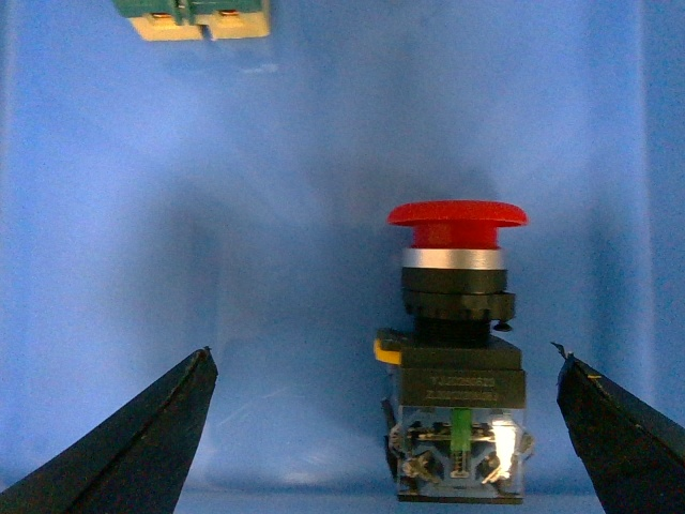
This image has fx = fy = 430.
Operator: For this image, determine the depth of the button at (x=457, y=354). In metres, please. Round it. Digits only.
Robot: 0.10
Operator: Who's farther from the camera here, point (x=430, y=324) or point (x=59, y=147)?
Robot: point (x=59, y=147)
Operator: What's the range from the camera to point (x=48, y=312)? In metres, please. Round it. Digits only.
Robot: 0.14
